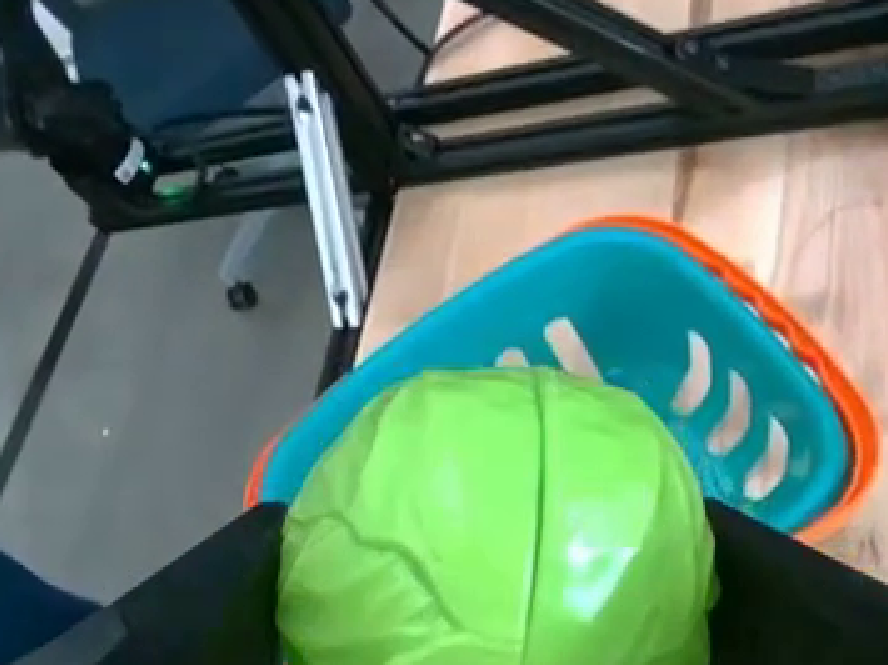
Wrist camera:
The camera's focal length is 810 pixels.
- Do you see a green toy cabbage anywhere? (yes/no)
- yes
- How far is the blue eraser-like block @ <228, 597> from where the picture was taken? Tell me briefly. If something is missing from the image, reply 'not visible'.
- not visible
